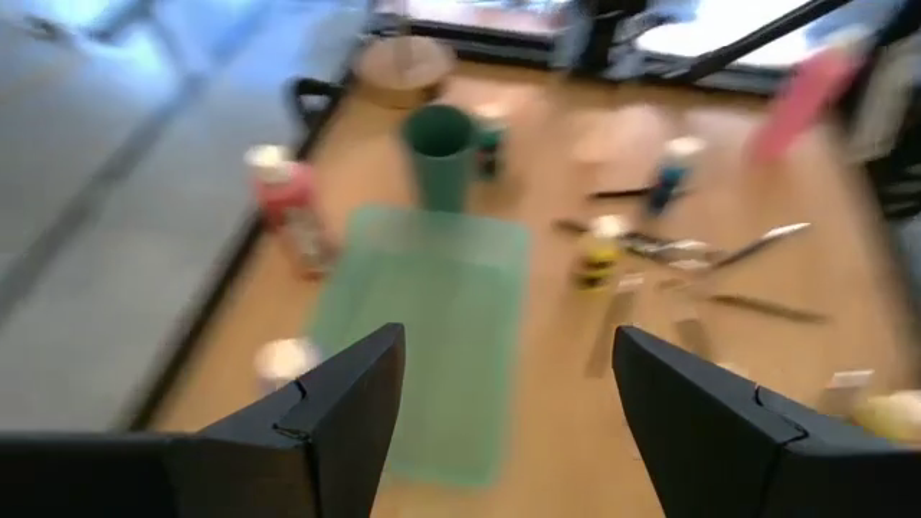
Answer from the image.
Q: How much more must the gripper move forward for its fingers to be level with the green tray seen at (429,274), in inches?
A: Around 15.4 inches to go.
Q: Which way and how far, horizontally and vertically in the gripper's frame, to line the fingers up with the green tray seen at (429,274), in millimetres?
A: You'd move 51 millimetres to the left and 134 millimetres down.
